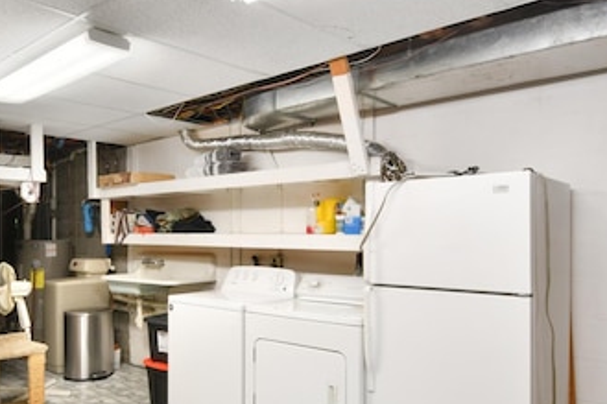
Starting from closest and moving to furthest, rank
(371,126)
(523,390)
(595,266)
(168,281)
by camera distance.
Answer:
(523,390)
(595,266)
(371,126)
(168,281)

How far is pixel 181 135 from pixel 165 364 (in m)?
1.91

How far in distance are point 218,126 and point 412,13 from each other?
2402 millimetres

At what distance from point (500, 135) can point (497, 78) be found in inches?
14.8

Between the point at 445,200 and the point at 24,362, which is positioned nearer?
the point at 445,200

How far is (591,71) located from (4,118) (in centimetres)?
375

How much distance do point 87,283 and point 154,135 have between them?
5.08 feet

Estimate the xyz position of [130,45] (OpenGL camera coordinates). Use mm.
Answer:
(-805, 723, -2447)

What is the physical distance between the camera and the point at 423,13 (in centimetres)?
240

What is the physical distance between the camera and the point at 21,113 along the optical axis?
3720mm

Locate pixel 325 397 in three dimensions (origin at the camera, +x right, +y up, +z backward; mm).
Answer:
(102, -1028, -2871)

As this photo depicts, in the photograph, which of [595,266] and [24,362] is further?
[24,362]

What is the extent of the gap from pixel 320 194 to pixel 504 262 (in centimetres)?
170

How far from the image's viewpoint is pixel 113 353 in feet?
16.0

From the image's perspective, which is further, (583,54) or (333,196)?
(333,196)

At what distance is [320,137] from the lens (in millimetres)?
3661

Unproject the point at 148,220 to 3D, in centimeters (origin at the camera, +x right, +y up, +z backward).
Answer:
(-139, -16, -467)

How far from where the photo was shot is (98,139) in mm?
4844

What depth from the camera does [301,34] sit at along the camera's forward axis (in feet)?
8.44

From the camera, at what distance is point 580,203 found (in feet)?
10.0

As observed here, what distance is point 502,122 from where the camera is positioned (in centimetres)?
327

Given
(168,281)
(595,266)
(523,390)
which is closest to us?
(523,390)

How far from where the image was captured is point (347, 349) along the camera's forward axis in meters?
2.82
